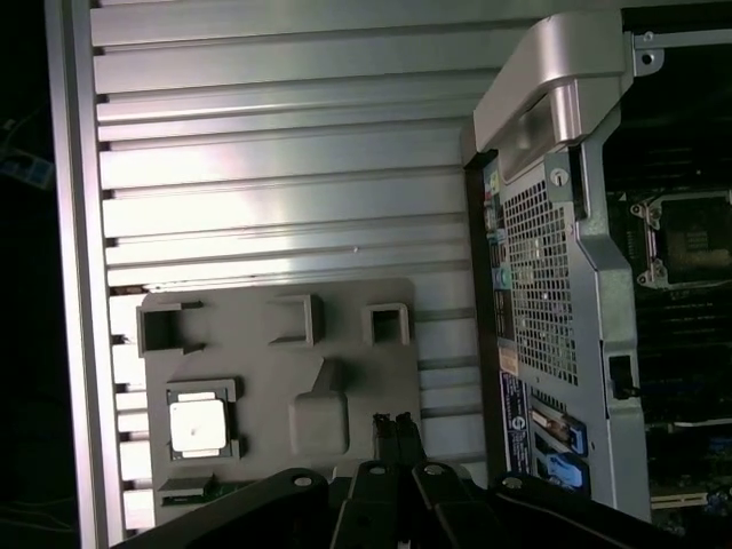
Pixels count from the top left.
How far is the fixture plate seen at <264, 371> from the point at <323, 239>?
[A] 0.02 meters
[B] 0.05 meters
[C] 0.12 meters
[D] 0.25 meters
[C]
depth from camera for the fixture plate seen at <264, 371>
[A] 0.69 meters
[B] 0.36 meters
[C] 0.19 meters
[B]
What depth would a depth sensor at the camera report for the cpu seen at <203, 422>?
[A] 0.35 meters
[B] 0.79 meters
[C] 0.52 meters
[A]
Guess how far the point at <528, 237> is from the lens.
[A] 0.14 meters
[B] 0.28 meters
[B]
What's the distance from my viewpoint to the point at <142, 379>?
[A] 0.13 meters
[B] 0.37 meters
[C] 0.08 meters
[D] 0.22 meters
[B]
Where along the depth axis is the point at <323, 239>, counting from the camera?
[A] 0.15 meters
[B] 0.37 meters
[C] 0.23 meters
[B]
